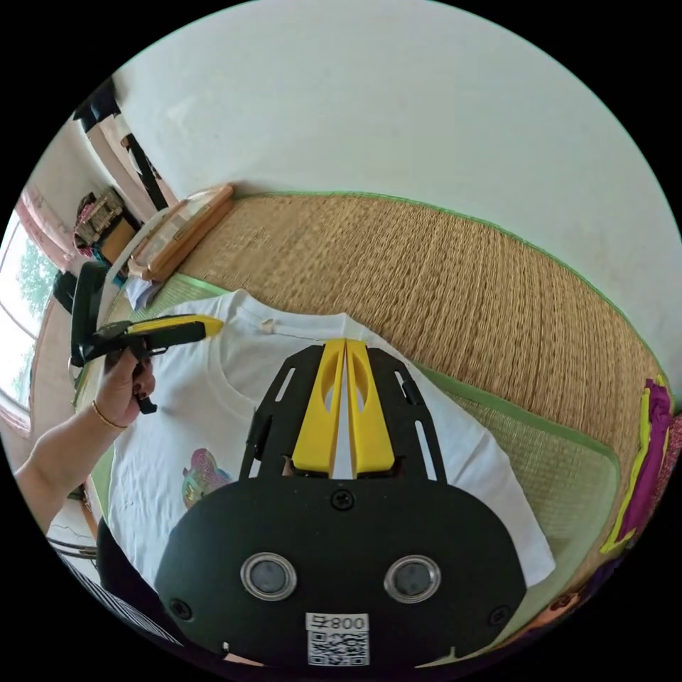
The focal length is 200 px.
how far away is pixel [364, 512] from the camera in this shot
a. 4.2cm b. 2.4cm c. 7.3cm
a
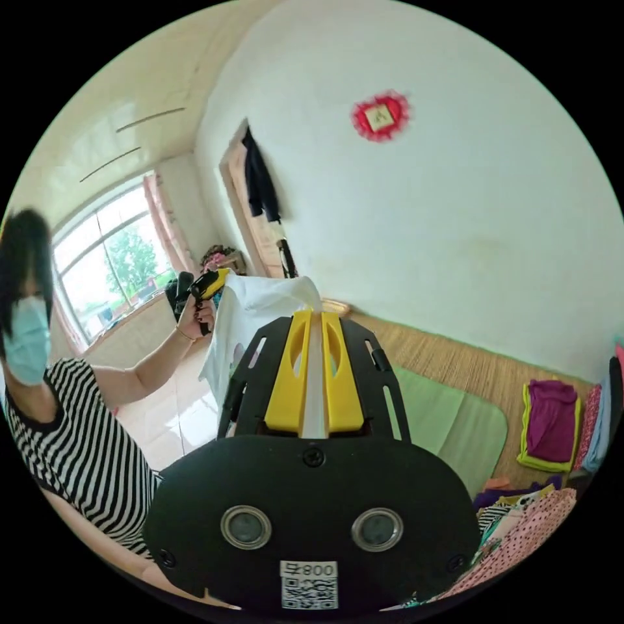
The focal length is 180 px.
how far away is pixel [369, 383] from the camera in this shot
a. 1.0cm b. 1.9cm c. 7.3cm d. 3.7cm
c
